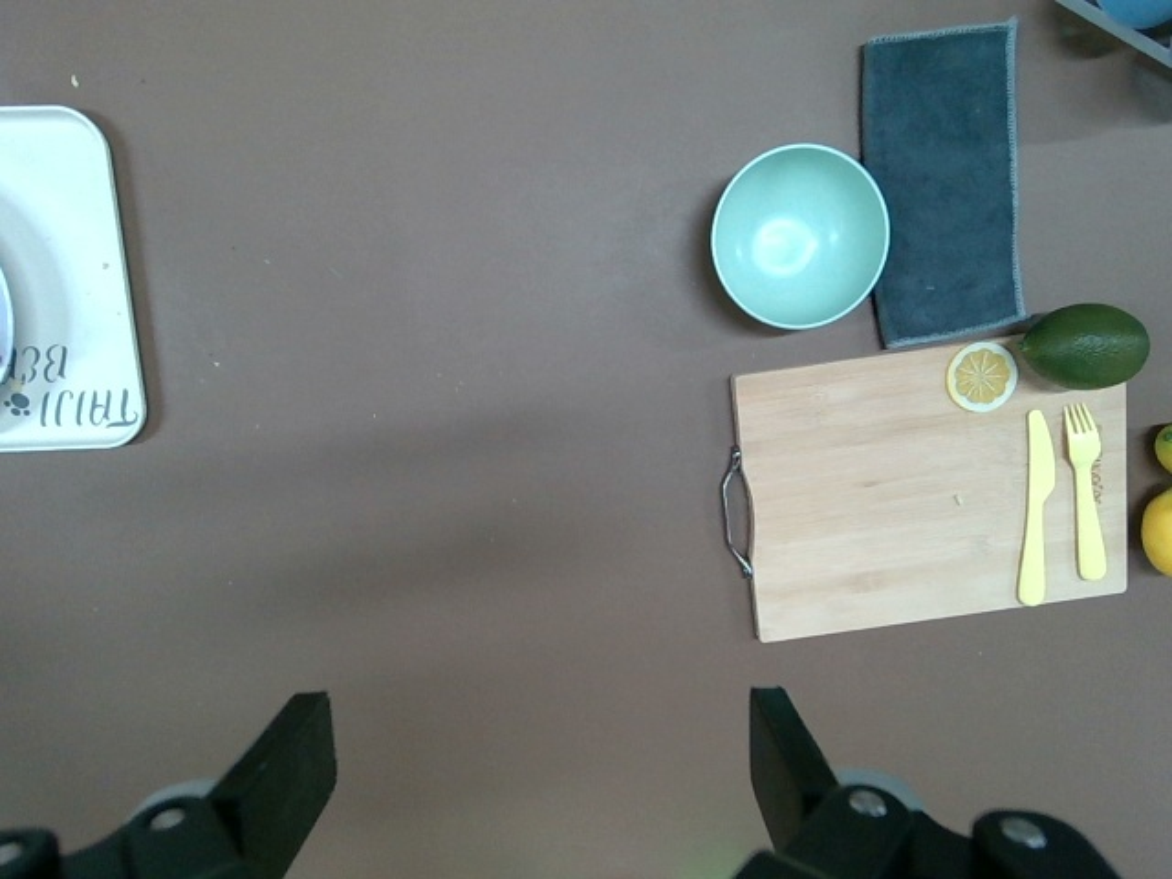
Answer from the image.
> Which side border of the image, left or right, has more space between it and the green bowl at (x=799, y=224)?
Left.
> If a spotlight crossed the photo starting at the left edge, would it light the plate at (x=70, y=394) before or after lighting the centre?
Before.
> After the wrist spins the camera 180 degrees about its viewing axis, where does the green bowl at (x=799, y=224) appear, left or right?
Left.
